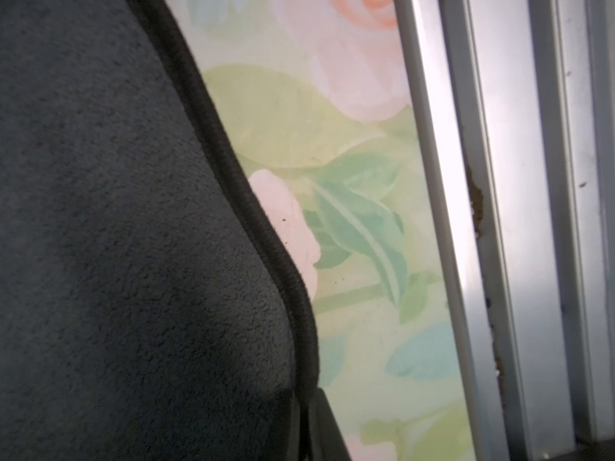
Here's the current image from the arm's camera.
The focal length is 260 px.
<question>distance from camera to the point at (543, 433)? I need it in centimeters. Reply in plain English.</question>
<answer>The range from the camera to the point at (543, 433) is 10.8 cm.</answer>
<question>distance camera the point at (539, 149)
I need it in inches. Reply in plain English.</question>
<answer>From the viewpoint of this photo, the point at (539, 149) is 3.7 in away.</answer>
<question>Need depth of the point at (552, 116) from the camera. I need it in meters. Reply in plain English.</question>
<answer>The distance between the lens and the point at (552, 116) is 0.094 m.</answer>
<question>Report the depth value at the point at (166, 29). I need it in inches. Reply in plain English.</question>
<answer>From the lens, the point at (166, 29) is about 3.1 in away.</answer>
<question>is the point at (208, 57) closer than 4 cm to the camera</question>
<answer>no</answer>
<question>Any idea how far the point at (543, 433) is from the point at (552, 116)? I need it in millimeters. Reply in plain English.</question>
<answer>The point at (552, 116) lies at a distance from the point at (543, 433) of about 121 mm.</answer>
